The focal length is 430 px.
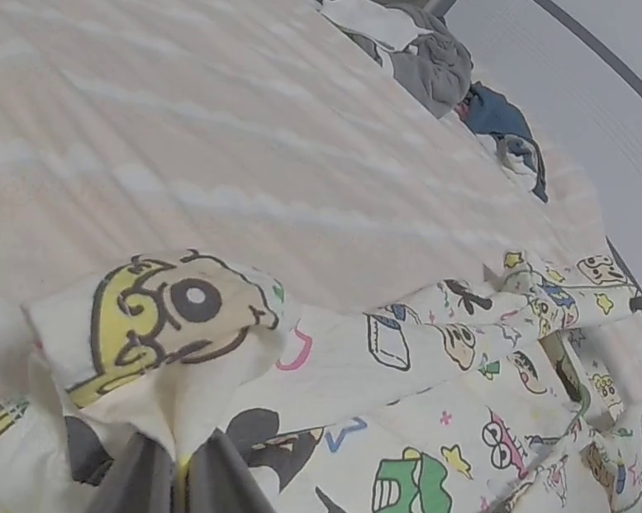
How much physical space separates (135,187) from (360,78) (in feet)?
1.587

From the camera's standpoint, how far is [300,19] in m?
0.621

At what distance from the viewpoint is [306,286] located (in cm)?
23.4

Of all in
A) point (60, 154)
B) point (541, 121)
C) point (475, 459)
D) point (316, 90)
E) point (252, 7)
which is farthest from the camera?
point (541, 121)

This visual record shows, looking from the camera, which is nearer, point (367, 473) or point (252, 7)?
point (367, 473)

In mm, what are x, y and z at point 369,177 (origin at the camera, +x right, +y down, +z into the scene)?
(44, -68, 381)

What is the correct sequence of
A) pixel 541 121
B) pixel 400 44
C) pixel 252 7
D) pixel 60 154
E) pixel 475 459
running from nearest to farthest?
pixel 60 154, pixel 475 459, pixel 252 7, pixel 400 44, pixel 541 121

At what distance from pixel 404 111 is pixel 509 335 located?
16.65 inches

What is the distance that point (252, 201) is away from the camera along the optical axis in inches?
9.64

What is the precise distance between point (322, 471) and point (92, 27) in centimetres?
30.0

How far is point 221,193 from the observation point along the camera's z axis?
9.02 inches

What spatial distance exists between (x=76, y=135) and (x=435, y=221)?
33.7cm

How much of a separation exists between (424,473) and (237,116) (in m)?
0.247

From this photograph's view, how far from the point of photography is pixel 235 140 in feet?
0.893

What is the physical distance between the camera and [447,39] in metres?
0.790

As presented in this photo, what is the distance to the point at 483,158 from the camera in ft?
2.657

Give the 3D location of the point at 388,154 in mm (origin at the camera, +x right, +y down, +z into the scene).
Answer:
(73, -104, 452)

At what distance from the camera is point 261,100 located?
0.336 meters

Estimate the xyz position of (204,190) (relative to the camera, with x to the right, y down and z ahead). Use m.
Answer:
(-0.061, -0.035, 0.221)

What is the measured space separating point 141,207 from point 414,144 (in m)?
0.435

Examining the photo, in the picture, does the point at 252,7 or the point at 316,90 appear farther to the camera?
the point at 252,7

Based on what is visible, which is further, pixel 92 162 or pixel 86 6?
pixel 86 6

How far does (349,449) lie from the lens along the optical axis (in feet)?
0.555
